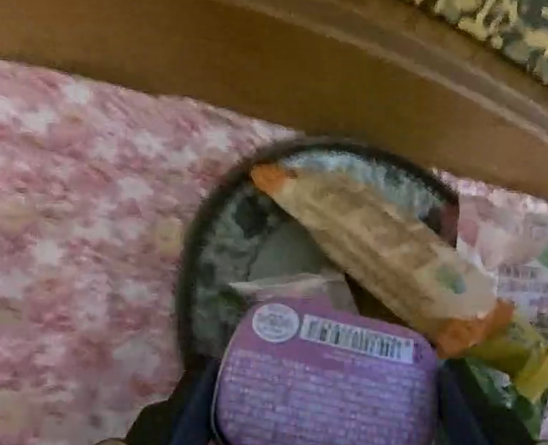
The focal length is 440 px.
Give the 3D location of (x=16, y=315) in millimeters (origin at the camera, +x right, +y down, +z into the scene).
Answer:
(-85, 28, 124)

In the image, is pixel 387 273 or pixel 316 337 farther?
pixel 387 273

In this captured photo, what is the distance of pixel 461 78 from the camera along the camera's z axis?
7.50 inches

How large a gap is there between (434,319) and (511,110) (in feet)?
0.456

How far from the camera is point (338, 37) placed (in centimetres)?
16.4

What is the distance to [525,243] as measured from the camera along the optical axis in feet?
0.600

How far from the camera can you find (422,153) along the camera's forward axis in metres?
0.220

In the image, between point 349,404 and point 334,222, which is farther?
point 334,222

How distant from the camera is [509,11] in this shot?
19.7 centimetres

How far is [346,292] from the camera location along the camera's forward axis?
0.494 ft

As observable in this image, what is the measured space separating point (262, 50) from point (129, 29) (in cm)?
5.3

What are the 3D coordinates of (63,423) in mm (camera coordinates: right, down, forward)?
(-66, 59, 113)

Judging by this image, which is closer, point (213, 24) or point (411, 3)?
point (213, 24)

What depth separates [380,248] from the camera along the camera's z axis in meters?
0.151

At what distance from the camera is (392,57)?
0.570 ft

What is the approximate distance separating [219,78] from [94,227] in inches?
2.99

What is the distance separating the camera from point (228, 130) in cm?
18.3

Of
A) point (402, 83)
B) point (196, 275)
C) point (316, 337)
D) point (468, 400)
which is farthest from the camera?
point (402, 83)

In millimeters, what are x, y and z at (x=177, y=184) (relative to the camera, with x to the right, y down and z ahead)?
(-39, -15, 173)

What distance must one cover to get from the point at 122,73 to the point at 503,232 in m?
0.181

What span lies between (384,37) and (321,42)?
0.029 m

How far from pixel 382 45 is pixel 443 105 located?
47 millimetres

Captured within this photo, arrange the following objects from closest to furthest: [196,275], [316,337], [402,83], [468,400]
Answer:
[468,400], [316,337], [196,275], [402,83]
